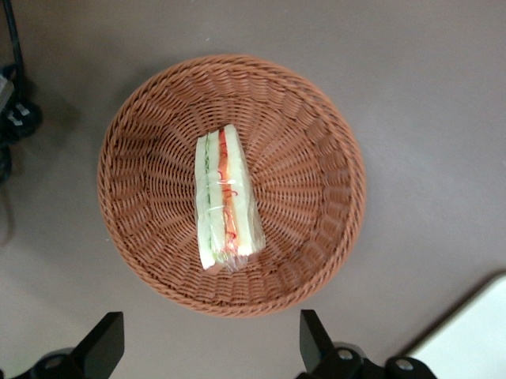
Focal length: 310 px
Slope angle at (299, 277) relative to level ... 55 degrees
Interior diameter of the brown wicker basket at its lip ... 27 cm
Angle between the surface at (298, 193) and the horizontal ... 9 degrees
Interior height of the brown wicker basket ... 4 cm
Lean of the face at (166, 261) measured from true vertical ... 41 degrees
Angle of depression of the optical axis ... 77 degrees
